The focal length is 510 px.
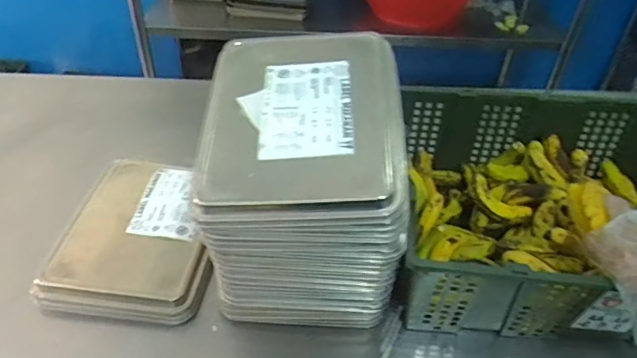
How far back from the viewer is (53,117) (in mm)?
1122

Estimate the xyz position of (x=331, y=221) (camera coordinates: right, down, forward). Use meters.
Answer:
(0.013, 0.044, 0.528)

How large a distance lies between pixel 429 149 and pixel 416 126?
6.7cm

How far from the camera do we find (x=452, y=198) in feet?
3.070

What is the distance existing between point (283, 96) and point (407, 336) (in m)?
0.387

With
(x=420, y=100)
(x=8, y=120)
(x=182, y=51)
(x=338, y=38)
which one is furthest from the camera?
(x=182, y=51)

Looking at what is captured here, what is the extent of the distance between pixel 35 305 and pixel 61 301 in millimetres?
42

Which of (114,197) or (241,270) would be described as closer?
(241,270)

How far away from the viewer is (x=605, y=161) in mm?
1014

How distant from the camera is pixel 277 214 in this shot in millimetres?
532

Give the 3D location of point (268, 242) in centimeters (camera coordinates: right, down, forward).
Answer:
(-5.5, 7.1, 57.0)

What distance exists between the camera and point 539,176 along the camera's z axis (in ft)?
2.950

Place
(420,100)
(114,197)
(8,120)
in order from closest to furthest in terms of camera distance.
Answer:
1. (114,197)
2. (420,100)
3. (8,120)

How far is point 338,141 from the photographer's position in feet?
1.838

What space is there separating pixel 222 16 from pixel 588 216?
1.690m

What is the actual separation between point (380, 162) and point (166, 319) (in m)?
0.380

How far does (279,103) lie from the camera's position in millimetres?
601

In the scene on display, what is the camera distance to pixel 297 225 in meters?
0.537

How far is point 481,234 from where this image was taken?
84.5 centimetres

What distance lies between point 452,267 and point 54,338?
528 mm

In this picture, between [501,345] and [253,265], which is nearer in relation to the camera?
[253,265]

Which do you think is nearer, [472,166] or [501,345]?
[501,345]

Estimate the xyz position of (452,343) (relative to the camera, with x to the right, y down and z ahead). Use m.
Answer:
(0.189, 0.232, 0.724)
